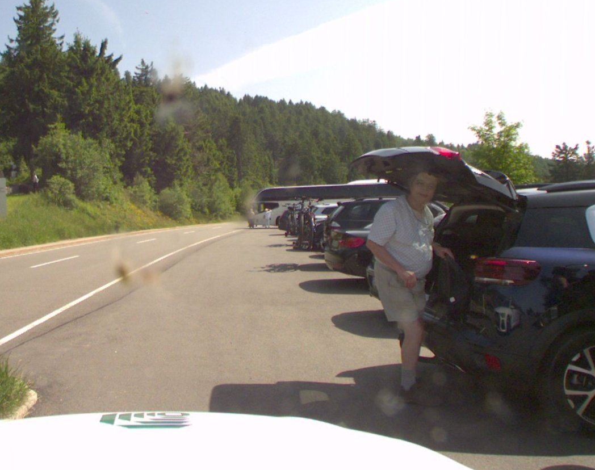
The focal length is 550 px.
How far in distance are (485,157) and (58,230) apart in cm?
2406

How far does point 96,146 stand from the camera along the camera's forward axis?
43.2 metres

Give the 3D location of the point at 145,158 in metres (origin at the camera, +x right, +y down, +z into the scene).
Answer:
(-20.18, -9.89, 69.75)

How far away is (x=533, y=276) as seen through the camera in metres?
4.24

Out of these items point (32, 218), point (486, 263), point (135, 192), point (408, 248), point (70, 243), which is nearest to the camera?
point (486, 263)

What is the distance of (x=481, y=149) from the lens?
65.4 feet

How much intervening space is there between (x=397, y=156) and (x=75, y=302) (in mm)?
6184

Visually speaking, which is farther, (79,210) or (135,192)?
(135,192)

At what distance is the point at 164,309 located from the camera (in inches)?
312

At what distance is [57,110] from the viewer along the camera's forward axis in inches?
1989

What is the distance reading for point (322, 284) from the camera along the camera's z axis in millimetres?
10862

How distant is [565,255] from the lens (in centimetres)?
430

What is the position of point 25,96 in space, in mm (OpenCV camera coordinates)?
(-28389, -14396, 52192)

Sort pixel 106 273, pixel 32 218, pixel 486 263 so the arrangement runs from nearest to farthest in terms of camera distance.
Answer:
pixel 486 263
pixel 106 273
pixel 32 218

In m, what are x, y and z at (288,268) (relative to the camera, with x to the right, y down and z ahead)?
(-0.37, 0.77, 13.36)

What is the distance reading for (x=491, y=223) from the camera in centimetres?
470

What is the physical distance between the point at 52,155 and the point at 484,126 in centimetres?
3426

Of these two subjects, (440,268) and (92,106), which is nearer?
(440,268)

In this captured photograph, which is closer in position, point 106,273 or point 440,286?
point 440,286

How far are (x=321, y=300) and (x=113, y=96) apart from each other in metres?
48.7

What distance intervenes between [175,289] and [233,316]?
276cm

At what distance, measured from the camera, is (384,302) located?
15.5ft

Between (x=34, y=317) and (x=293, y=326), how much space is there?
3541 mm
